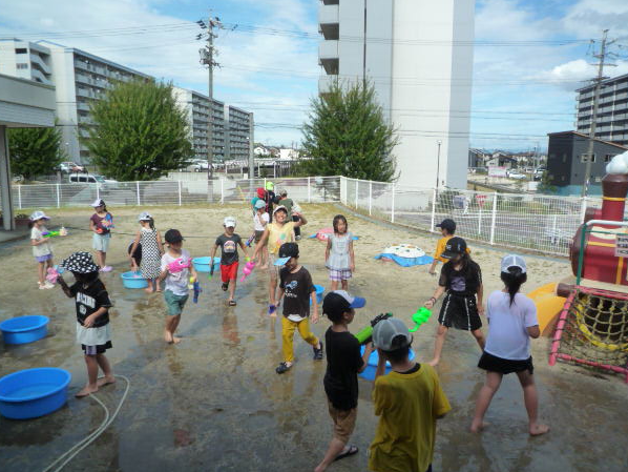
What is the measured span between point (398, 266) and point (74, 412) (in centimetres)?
799

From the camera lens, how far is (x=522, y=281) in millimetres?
3745

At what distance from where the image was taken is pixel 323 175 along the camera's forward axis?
26.6 m

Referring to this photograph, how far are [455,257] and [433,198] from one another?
32.4 feet

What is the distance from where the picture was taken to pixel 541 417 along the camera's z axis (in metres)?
4.42

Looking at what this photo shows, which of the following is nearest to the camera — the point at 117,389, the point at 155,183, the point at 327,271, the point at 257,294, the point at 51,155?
the point at 117,389

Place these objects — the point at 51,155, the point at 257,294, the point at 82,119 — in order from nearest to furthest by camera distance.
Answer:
the point at 257,294 < the point at 51,155 < the point at 82,119

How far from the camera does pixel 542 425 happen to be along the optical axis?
13.6 feet

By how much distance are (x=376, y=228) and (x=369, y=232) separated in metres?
0.71

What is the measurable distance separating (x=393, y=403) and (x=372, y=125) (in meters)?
25.5

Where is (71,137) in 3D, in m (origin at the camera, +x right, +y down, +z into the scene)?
(-34.09, -13.90, 65.22)

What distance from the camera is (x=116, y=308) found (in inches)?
303

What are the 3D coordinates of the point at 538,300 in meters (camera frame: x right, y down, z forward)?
(3.25, 0.93, 6.80)

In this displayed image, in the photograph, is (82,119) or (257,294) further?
(82,119)

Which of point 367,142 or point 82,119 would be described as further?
point 82,119

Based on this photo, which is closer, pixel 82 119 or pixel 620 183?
pixel 620 183

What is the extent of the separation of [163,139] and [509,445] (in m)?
27.4

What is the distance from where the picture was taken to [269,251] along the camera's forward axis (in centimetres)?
764

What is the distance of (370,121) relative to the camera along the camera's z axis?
26.9m

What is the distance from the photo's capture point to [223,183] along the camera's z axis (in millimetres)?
24335

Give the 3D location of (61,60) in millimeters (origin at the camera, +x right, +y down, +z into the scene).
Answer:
(-35336, -24527, 64848)

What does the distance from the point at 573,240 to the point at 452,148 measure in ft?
96.1

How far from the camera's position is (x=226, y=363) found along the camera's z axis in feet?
18.3
